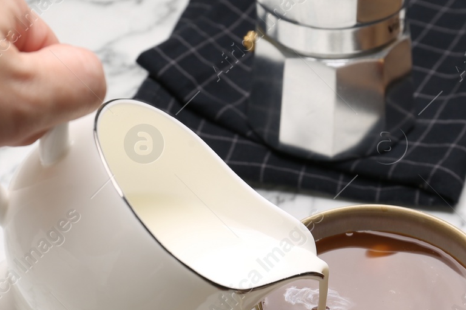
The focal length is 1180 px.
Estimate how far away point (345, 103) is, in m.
0.61
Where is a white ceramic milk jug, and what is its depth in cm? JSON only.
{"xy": [133, 244], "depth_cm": 37.3}
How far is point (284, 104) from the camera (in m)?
0.62
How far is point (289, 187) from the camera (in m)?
0.62
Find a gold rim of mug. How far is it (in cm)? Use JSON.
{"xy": [440, 230], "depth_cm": 46.8}
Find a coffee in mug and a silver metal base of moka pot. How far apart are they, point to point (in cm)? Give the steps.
Coffee in mug: pixel (381, 307), depth: about 46.0 cm
Silver metal base of moka pot: pixel (331, 89), depth: about 60.0 cm
Offset in the image plane: about 10.6 cm
Depth offset = 60.0 - 46.0 = 14.0 cm
Straight-line distance = sqrt(offset in the image plane^2 + depth offset^2) = sqrt(10.6^2 + 14.0^2) = 17.6 cm
